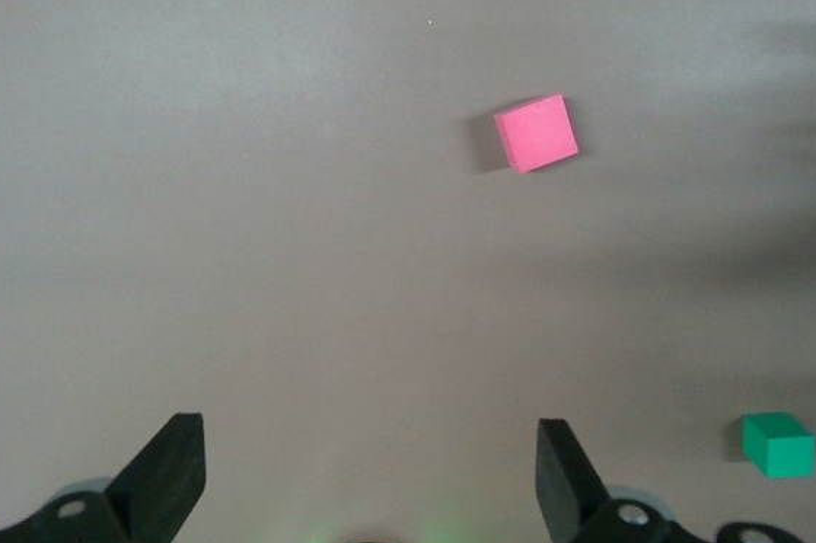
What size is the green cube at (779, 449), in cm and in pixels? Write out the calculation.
True size ≈ 7.1 cm
Endpoints: (779, 412), (779, 476)
Size in the image = 476 - 412 = 64 px
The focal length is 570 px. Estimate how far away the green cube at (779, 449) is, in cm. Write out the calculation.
Distance from the camera = focal length * true size / size in the image = 570 * 7.1 / 64 = 63.2 cm
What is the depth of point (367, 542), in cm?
72.0
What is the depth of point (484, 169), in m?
0.605
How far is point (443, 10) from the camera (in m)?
0.570
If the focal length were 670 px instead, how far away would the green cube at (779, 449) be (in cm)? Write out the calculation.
Distance from the camera = focal length * true size / size in the image = 670 * 7.1 / 64 = 74.3 cm
